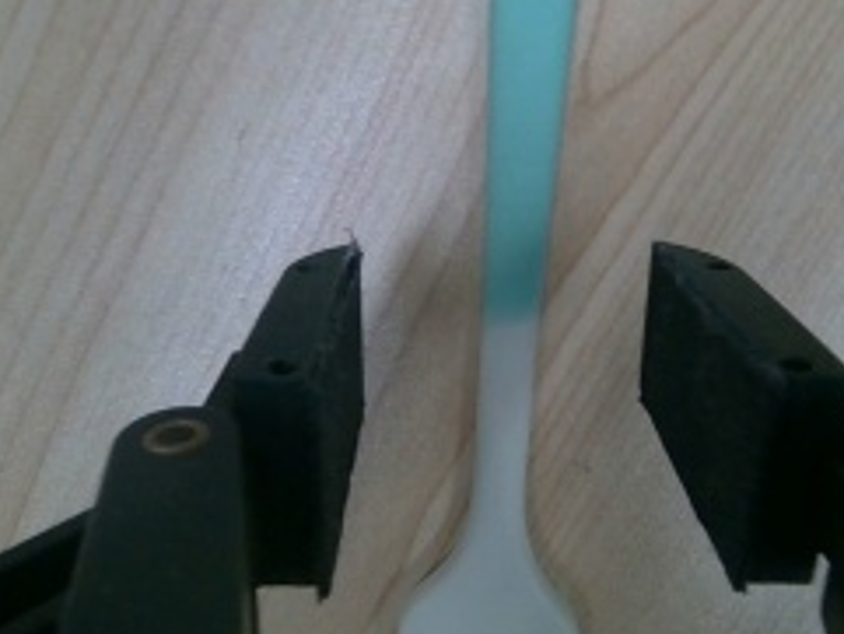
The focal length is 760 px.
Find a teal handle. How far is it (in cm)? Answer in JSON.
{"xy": [523, 131], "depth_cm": 12.3}
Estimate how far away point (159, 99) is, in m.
0.129
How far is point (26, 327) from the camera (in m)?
0.134
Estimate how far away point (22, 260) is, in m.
0.133
